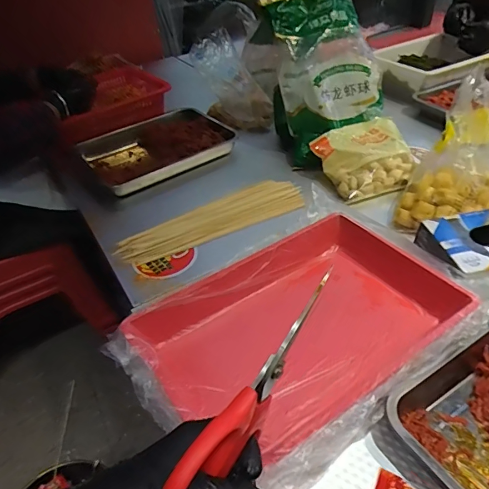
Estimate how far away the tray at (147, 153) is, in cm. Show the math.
Endpoints: (99, 176), (231, 128)
Physical size ≈ 33.8 cm
Apparent size = √((231 − 99)² + (176 − 128)²) = 140 px
Focal length ≈ 420 px
Depth = focal length × physical size / apparent size = 420 × 33.8 / 140 = 101.4 cm
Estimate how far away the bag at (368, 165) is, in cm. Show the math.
Endpoints: (323, 172), (408, 146)
Physical size ≈ 18.6 cm
Apparent size = √((408 − 323)² + (172 − 146)²) = 89 px
Depth = focal length × physical size / apparent size = 420 × 18.6 / 89 = 87.8 cm
